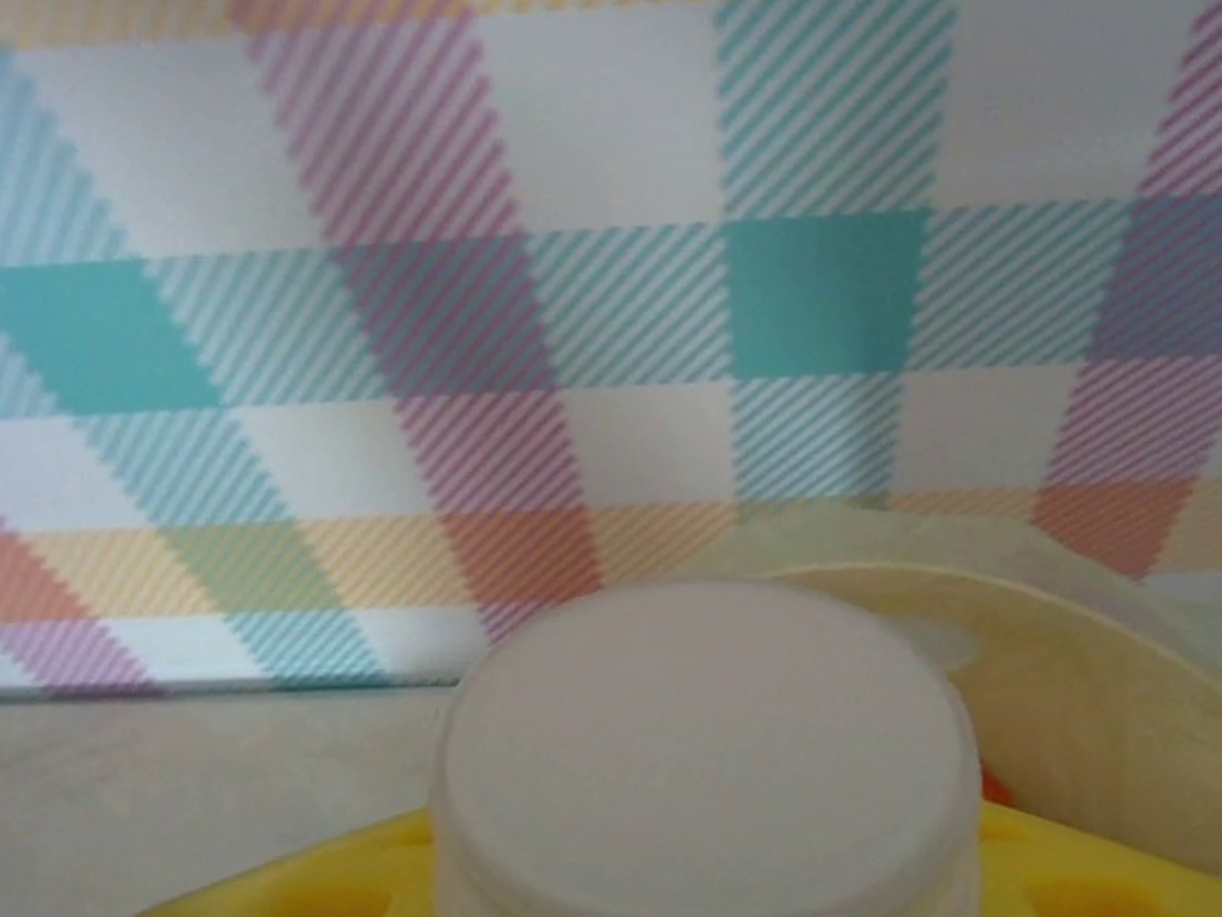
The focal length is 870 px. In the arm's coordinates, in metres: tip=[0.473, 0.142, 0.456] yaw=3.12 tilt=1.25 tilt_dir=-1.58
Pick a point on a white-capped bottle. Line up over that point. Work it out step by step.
White-capped bottle: at (707, 782)
Going straight down, the gripper lands at: (705, 834)
Gap right in the image ≈ 0.001 m
Gap up in the image ≈ -0.011 m, after correcting for the viewing angle (in raw pixels, the point is above the landing spot)
Image right, in the arm's axes = (cos(yaw), sin(yaw)) = (cos(3.12), sin(3.12)) = (-1.000, 0.022)
Image up, in the arm's axes = (-sin(yaw), cos(yaw)) = (-0.022, -1.000)
Move = gap right · image right + gap up · image up = 0.001 · (-1.000, 0.022) + (-0.011) · (-0.022, -1.000) = (-0.001, 0.011) m
Target = tip + move = (0.473, 0.142) + (-0.001, 0.011) = (0.472, 0.153) m
Distance to move = √((-0.001)² + 0.011²) = 0.011 m
Already lined up (within 0.02 m)? 0.011 < 0.02, so yes
